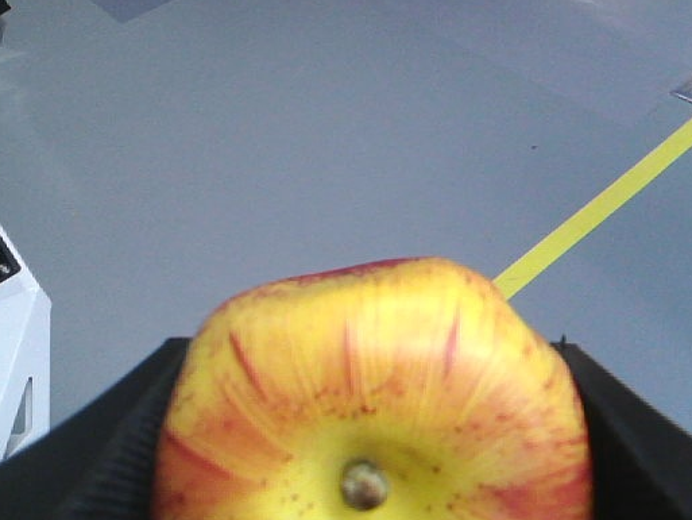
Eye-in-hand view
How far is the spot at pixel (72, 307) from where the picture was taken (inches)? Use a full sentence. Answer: From the viewpoint of this photo, the spot at pixel (72, 307) is 59.4 in away.
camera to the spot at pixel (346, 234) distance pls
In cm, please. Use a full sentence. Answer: The z-distance from the camera to the spot at pixel (346, 234) is 153.8 cm.
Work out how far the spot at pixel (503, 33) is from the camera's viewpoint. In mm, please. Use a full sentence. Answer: The depth of the spot at pixel (503, 33) is 1978 mm.
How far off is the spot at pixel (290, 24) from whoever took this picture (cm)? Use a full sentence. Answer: From the viewpoint of this photo, the spot at pixel (290, 24) is 215.6 cm away.
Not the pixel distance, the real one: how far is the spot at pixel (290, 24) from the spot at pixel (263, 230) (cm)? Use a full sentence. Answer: As the crow flies, the spot at pixel (290, 24) to the spot at pixel (263, 230) is 90.4 cm.
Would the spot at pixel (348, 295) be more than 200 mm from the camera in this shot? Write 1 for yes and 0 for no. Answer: 0
